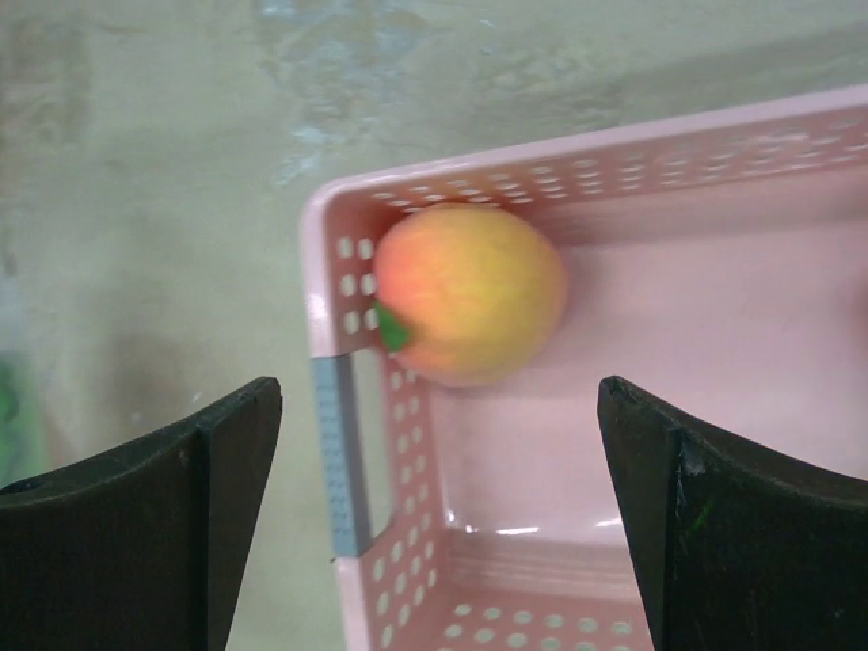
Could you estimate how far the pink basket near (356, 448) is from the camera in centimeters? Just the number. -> 21.1
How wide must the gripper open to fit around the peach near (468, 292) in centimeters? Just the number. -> 7.7
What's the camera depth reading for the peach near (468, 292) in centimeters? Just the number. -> 18.8
